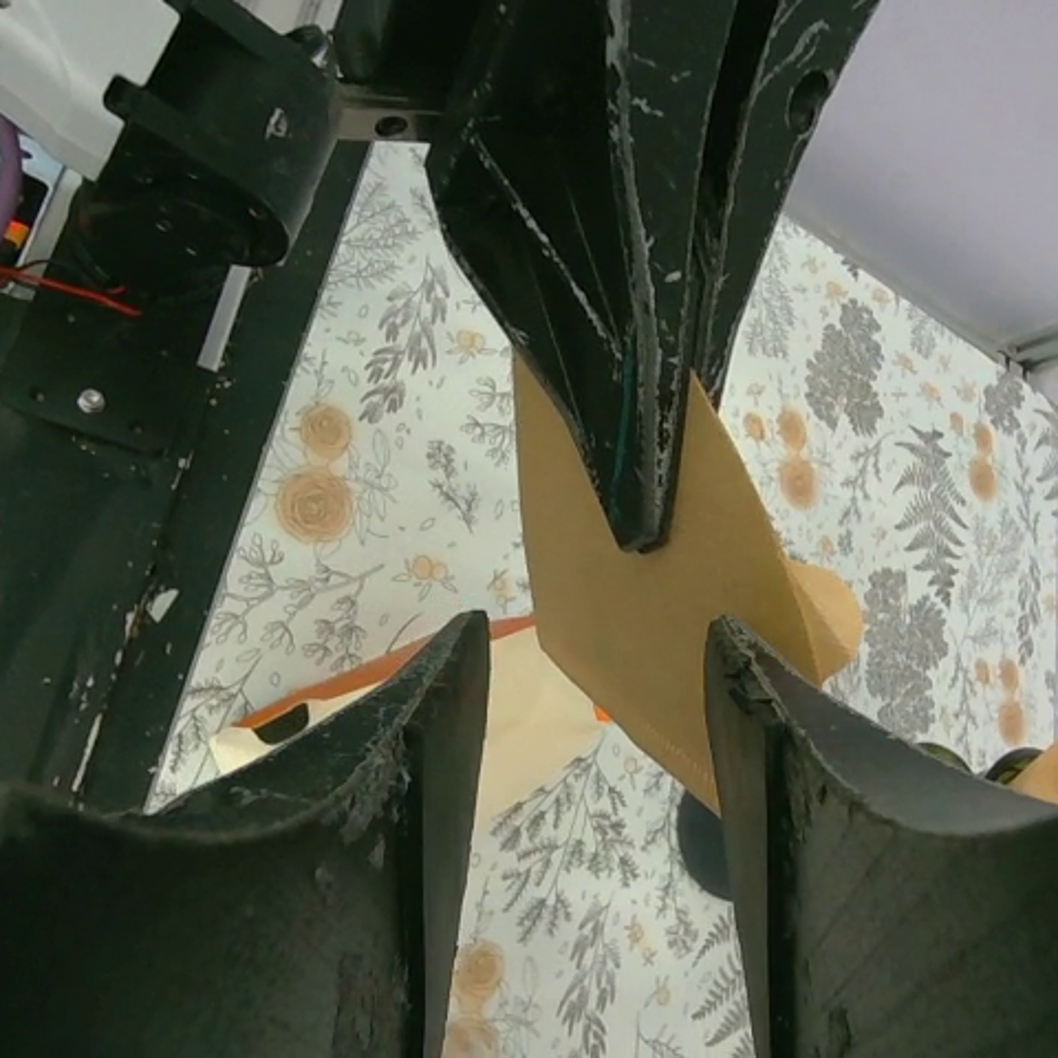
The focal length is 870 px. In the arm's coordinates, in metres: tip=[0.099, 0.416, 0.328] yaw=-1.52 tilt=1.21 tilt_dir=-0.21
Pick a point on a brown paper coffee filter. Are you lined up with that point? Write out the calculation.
Brown paper coffee filter: at (622, 618)
Where the gripper would land if it went straight down: (217, 704)
Gap right in the picture ≈ 0.025 m
Gap up in the picture ≈ 0.008 m
Picture right, in the arm's axes = (cos(yaw), sin(yaw)) = (cos(-1.52), sin(-1.52)) = (0.051, -0.999)
Picture up, in the arm's axes = (-sin(yaw), cos(yaw)) = (0.999, 0.051)
Move = gap right × picture right + gap up × picture up = 0.025 × (0.051, -0.999) + 0.008 × (0.999, 0.051) = (0.009, -0.025) m
Target = tip + move = (0.099, 0.416) + (0.009, -0.025) = (0.108, 0.391) m
Length of the move = √(0.009² + (-0.025)²) = 0.027 m
Lined up (within 0.02 m)? 0.027 ≥ 0.02, so no
